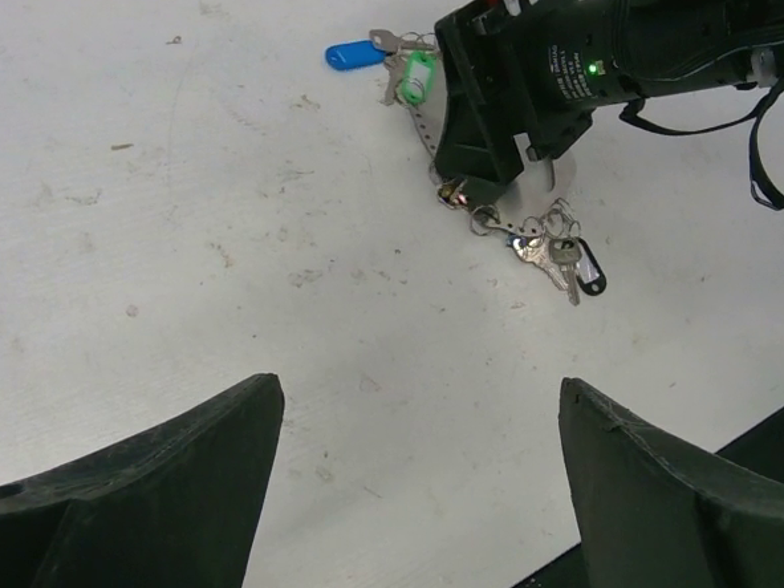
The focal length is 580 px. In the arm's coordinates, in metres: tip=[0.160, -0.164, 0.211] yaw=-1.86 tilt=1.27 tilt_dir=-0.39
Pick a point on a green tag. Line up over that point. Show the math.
Green tag: pixel (415, 78)
Going straight down, the gripper lands at: (319, 470)
Gap right in the image ≈ 0.045 m
Gap up in the image ≈ 0.287 m
Image right, in the arm's axes = (cos(yaw), sin(yaw)) = (cos(-1.86), sin(-1.86)) = (-0.285, -0.958)
Image up, in the arm's axes = (-sin(yaw), cos(yaw)) = (0.958, -0.285)
Move = gap right × image right + gap up × image up = 0.045 × (-0.285, -0.958) + 0.287 × (0.958, -0.285) = (0.262, -0.125) m
Goal = tip + move = (0.160, -0.164) + (0.262, -0.125) = (0.422, -0.289) m
Distance to move = √(0.262² + (-0.125)²) = 0.290 m
Already lined up (within 0.02 m)? 0.290 ≥ 0.02, so no
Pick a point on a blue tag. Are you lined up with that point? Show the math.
Blue tag: pixel (352, 56)
Going straight down, the gripper lands at: (319, 470)
Gap right in the image ≈ -0.003 m
Gap up in the image ≈ 0.301 m
Image right, in the arm's axes = (cos(yaw), sin(yaw)) = (cos(-1.86), sin(-1.86)) = (-0.285, -0.958)
Image up, in the arm's axes = (-sin(yaw), cos(yaw)) = (0.958, -0.285)
Move = gap right × image right + gap up × image up = -0.003 × (-0.285, -0.958) + 0.301 × (0.958, -0.285) = (0.289, -0.083) m
Goal = tip + move = (0.160, -0.164) + (0.289, -0.083) = (0.449, -0.247) m
Distance to move = √(0.289² + (-0.083)²) = 0.301 m
Lined up (within 0.02 m)? 0.301 ≥ 0.02, so no
